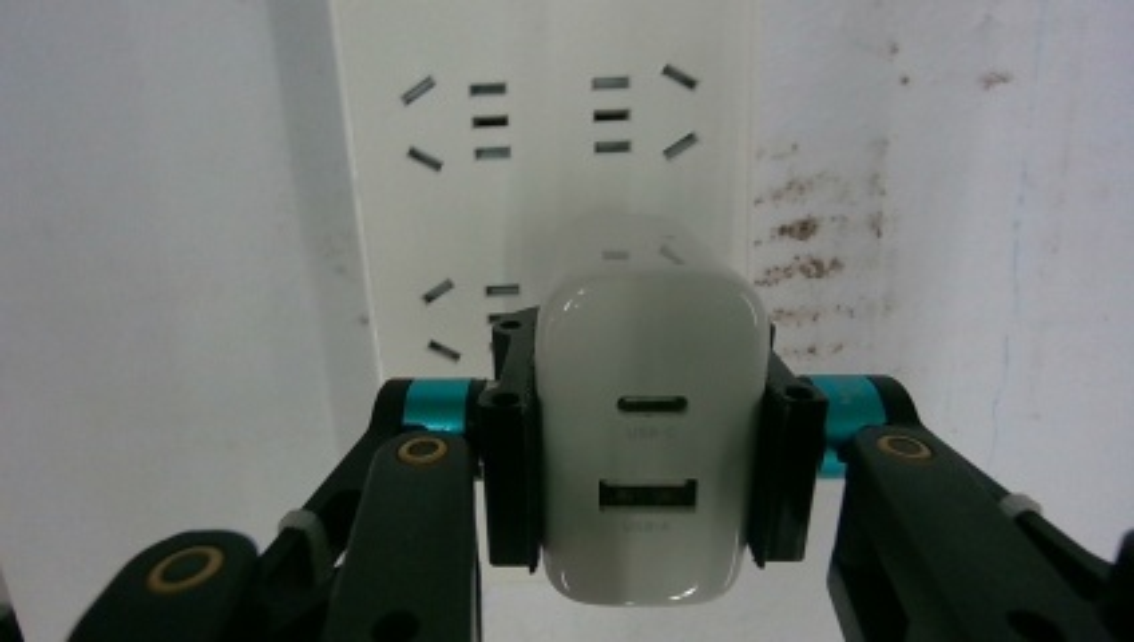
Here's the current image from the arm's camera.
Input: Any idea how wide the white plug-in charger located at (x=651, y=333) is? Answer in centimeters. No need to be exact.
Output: 3 cm
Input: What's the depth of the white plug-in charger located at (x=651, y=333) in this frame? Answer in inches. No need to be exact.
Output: 3 in
